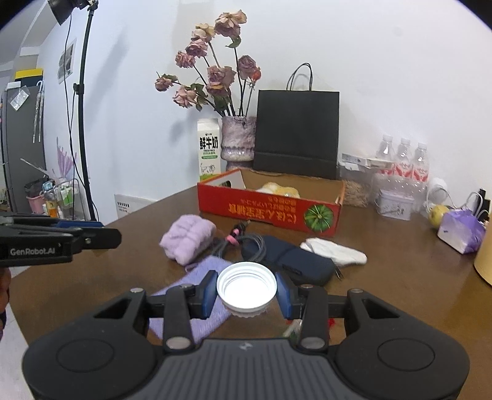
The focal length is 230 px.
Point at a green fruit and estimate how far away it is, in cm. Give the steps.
Pixel: (318, 217)
Edge pixels: (309, 208), (329, 228)
Apparent size = sqrt((329 - 309)^2 + (228 - 208)^2) = 28 px
True size ≈ 5.6 cm
Distance from the camera = focal length * true size / apparent size = 230 * 5.6 / 28 = 46.0 cm
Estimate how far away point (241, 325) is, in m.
0.24
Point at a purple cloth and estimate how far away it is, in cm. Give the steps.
Pixel: (190, 235)
Edge pixels: (173, 223), (201, 251)
Apparent size = sqrt((201 - 173)^2 + (251 - 223)^2) = 40 px
True size ≈ 6.5 cm
Distance from the camera = focal length * true size / apparent size = 230 * 6.5 / 40 = 37.4 cm
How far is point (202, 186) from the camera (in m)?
0.52
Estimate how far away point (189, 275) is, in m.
0.31
